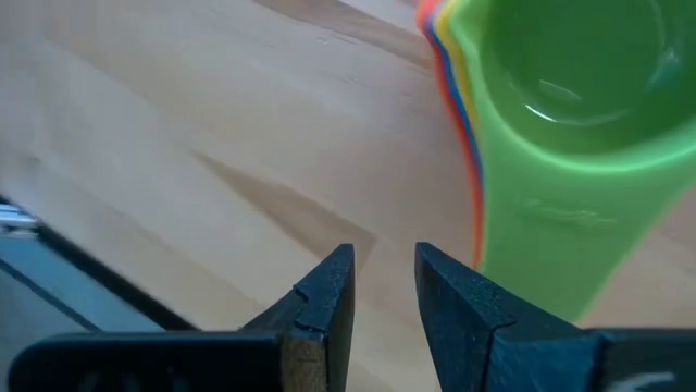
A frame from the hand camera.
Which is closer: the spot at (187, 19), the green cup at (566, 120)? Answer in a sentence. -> The green cup at (566, 120) is closer.
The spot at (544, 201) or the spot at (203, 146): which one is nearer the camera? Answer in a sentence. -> The spot at (544, 201) is closer to the camera.
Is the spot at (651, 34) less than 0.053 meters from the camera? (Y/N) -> N
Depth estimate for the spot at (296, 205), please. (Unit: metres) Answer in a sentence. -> The camera is 0.196 meters from the spot at (296, 205).
